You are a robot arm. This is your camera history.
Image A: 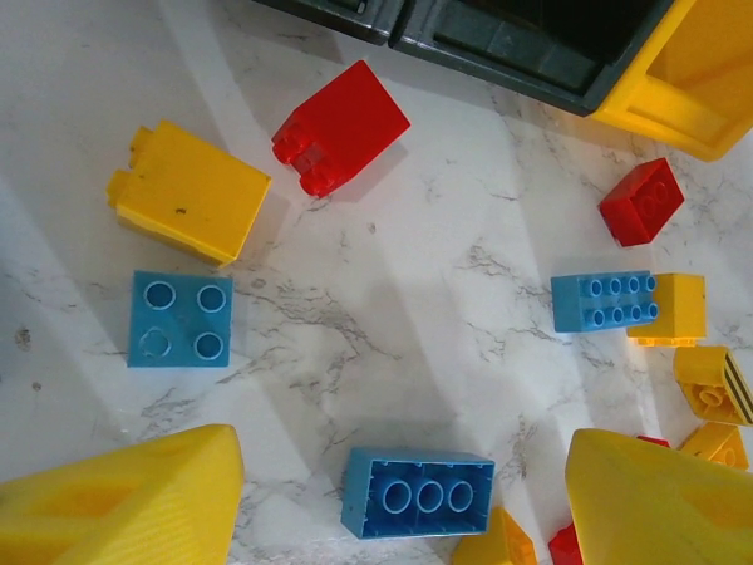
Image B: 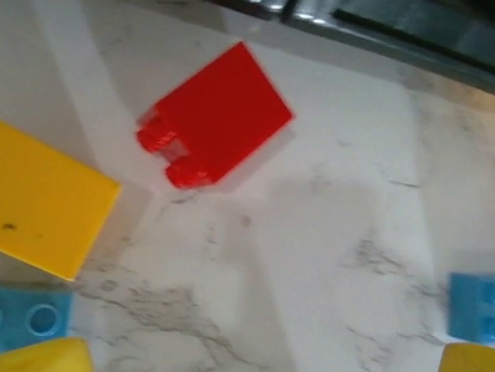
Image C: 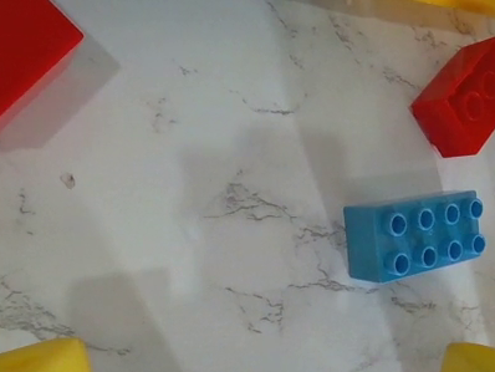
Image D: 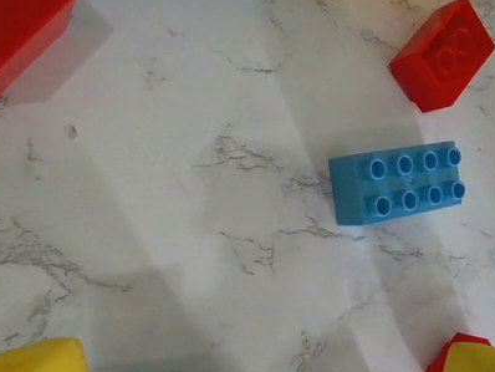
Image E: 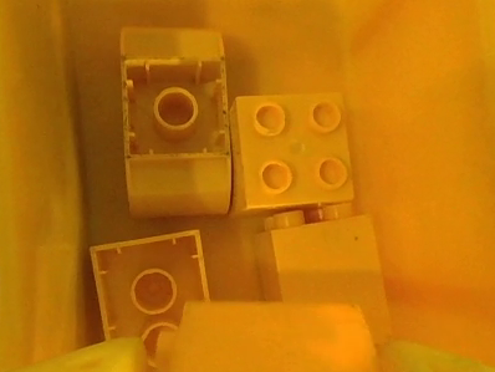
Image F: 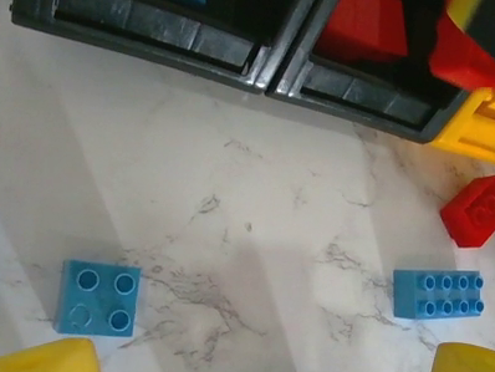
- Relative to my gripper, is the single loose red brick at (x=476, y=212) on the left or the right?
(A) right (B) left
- A
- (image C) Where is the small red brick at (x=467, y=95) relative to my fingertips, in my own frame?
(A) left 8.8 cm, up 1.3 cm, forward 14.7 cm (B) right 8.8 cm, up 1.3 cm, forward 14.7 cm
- B
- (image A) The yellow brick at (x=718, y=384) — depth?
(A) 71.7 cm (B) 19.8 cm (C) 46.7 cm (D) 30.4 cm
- D
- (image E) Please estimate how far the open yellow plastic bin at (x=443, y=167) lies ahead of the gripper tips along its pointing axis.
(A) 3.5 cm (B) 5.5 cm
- B
